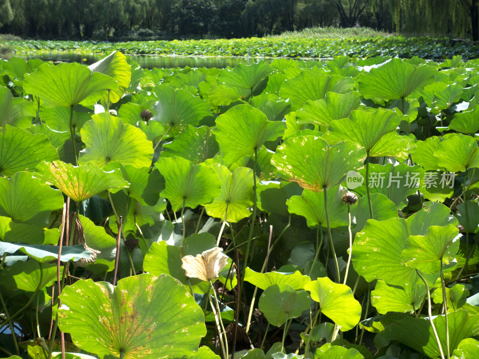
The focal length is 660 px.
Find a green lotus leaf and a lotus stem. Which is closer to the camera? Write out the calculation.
Green lotus leaf: pixel (392, 244), depth ≈ 258.3 cm
Lotus stem: pixel (250, 231), depth ≈ 285.2 cm
Compare the depths: 258.3 < 285.2
Closer: green lotus leaf
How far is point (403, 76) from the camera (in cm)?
412.7
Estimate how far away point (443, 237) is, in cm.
242.9
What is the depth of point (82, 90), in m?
3.129
